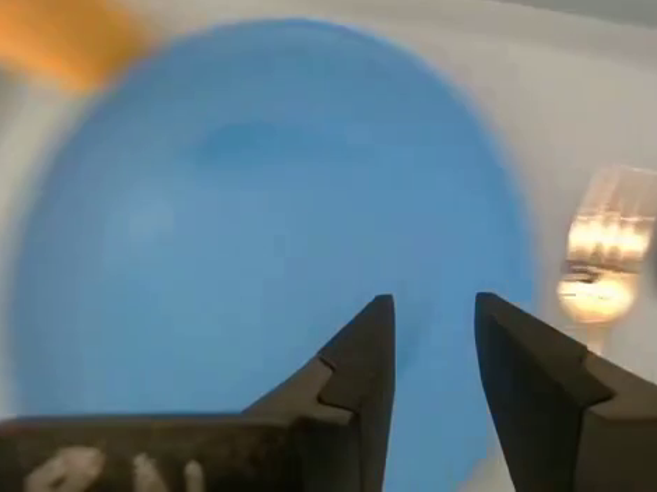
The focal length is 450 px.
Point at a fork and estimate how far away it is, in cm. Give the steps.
Pixel: (610, 234)
Endpoints: (584, 331), (627, 168)
Size in the image = sqrt((627 - 584)^2 + (331 - 168)^2) = 169 px
True size ≈ 7.0 cm
Depth = focal length * true size / size in the image = 450 * 7.0 / 169 = 18.6 cm
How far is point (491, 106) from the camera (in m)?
0.200
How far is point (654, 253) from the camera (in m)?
0.185
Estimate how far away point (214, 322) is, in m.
0.203
